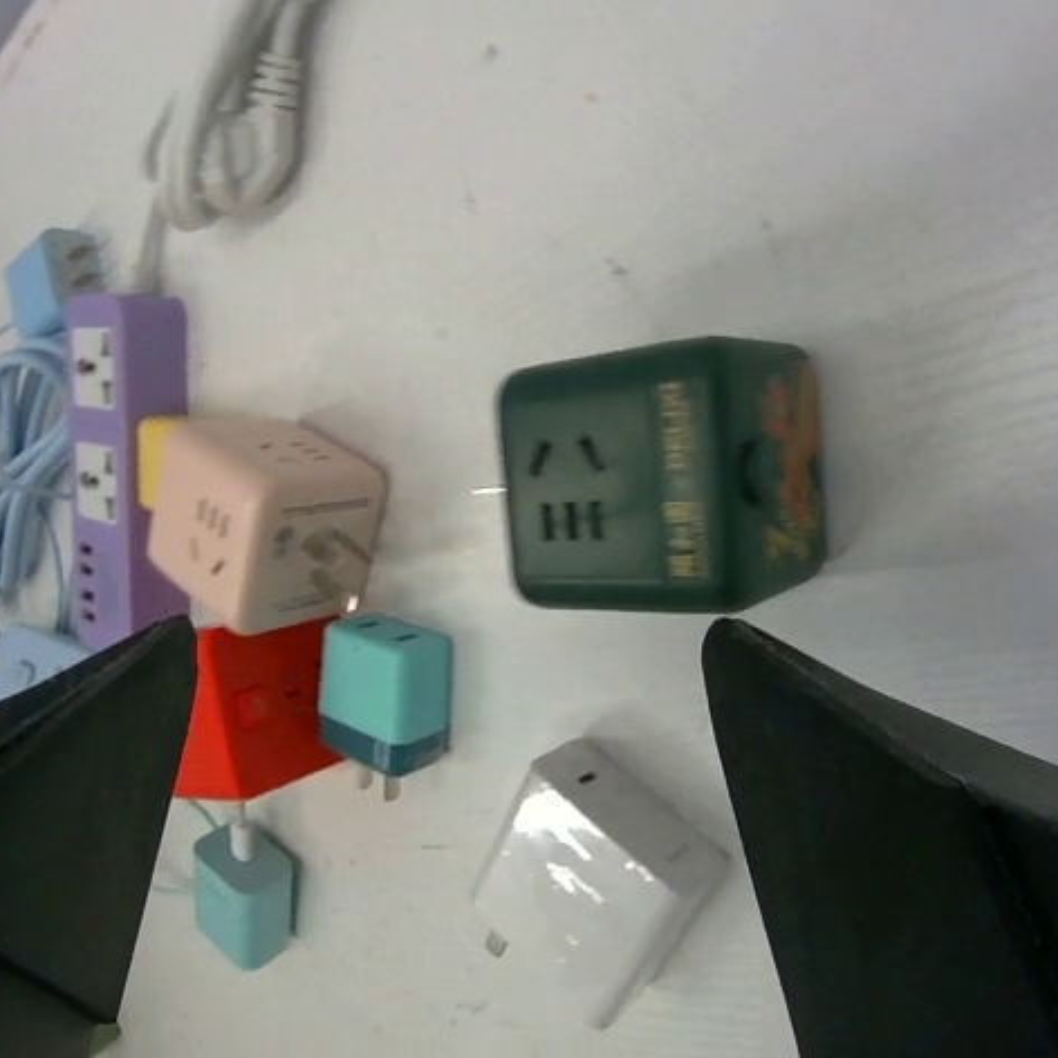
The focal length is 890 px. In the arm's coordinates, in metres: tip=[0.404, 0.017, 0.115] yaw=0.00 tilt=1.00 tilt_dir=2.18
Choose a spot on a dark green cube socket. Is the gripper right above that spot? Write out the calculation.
Dark green cube socket: at (664, 476)
Spot straight below the gripper: (615, 596)
Error right in the image: about 0.011 m
Error up in the image: about 0.026 m
Image right, in the arm's axes = (cos(yaw), sin(yaw)) = (cos(0.00), sin(0.00)) = (1.000, 0.000)
Image up, in the arm's axes = (-sin(yaw), cos(yaw)) = (0.000, 1.000)
Move = error right * image right + error up * image up = 0.011 * (1.000, 0.000) + 0.026 * (0.000, 1.000) = (0.011, 0.026) m
Goal = tip + move = (0.404, 0.017) + (0.011, 0.026) = (0.415, 0.043) m
Distance to move = sqrt(0.011^2 + 0.026^2) = 0.028 m
Lined up (within 0.02 m)? 0.028 >= 0.02, so no
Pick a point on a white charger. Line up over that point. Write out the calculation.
White charger: at (597, 875)
Spot straight below the gripper: (615, 596)
Error right in the image: about -0.023 m
Error up in the image: about -0.084 m
Image right, in the arm's axes = (cos(yaw), sin(yaw)) = (cos(0.00), sin(0.00)) = (1.000, 0.000)
Image up, in the arm's axes = (-sin(yaw), cos(yaw)) = (0.000, 1.000)
Move = error right * image right + error up * image up = -0.023 * (1.000, 0.000) + (-0.084) * (0.000, 1.000) = (-0.023, -0.084) m
Goal = tip + move = (0.404, 0.017) + (-0.023, -0.084) = (0.381, -0.067) m
Distance to move = sqrt((-0.023)^2 + (-0.084)^2) = 0.087 m
Lined up already (within 0.02 m)? 0.087 >= 0.02, so no
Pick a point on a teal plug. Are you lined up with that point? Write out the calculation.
Teal plug: at (386, 695)
Spot straight below the gripper: (615, 596)
Error right in the image: about -0.103 m
Error up in the image: about -0.049 m
Image right, in the arm's axes = (cos(yaw), sin(yaw)) = (cos(0.00), sin(0.00)) = (1.000, 0.000)
Image up, in the arm's axes = (-sin(yaw), cos(yaw)) = (0.000, 1.000)
Move = error right * image right + error up * image up = -0.103 * (1.000, 0.000) + (-0.049) * (0.000, 1.000) = (-0.103, -0.049) m
Goal = tip + move = (0.404, 0.017) + (-0.103, -0.049) = (0.301, -0.032) m
Distance to move = sqrt((-0.103)^2 + (-0.049)^2) = 0.114 m
Lined up (within 0.02 m)? 0.114 >= 0.02, so no
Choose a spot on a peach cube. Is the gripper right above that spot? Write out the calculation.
Peach cube: at (265, 523)
Spot straight below the gripper: (615, 596)
Error right in the image: about -0.125 m
Error up in the image: about 0.007 m
Image right, in the arm's axes = (cos(yaw), sin(yaw)) = (cos(0.00), sin(0.00)) = (1.000, 0.000)
Image up, in the arm's axes = (-sin(yaw), cos(yaw)) = (0.000, 1.000)
Move = error right * image right + error up * image up = -0.125 * (1.000, 0.000) + 0.007 * (0.000, 1.000) = (-0.125, 0.007) m
Goal = tip + move = (0.404, 0.017) + (-0.125, 0.007) = (0.279, 0.024) m
Distance to move = sqrt((-0.125)^2 + 0.007^2) = 0.125 m
Lined up (within 0.02 m)? 0.125 >= 0.02, so no
